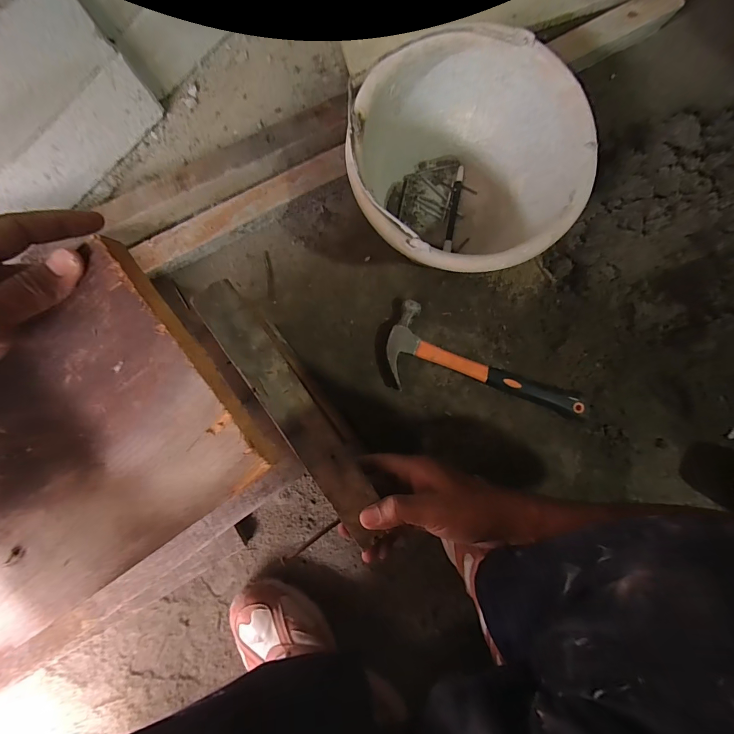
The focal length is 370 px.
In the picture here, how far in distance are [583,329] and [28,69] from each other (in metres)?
0.725

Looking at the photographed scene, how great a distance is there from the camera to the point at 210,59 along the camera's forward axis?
0.559m

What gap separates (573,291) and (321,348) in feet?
1.201

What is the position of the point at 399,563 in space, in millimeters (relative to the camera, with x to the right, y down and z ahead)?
(46, 283, 536)

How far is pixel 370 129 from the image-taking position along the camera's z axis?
1.300ft

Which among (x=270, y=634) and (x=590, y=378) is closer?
(x=270, y=634)

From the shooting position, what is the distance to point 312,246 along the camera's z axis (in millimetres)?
543

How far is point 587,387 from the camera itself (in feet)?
1.704

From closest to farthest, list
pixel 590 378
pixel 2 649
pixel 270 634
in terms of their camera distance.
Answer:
1. pixel 2 649
2. pixel 270 634
3. pixel 590 378

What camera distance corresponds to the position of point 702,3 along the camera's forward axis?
0.549 metres

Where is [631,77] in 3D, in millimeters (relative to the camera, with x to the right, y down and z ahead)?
(398, -436, 560)

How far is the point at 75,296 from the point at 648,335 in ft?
2.061

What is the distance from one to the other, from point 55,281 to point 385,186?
399 mm

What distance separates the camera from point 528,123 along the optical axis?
442mm

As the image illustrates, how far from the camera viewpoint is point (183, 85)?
557mm

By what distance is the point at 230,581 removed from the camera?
1.743 feet

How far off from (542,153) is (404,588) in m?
0.596

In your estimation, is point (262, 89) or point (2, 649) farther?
point (262, 89)

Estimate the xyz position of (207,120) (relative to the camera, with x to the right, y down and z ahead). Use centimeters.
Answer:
(-23.9, -36.9, 55.7)

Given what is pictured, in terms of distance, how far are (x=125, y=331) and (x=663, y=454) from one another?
66.0 centimetres

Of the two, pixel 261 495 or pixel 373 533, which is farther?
pixel 261 495

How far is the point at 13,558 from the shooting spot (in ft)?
0.863

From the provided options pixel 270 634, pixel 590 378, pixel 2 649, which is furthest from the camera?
pixel 590 378
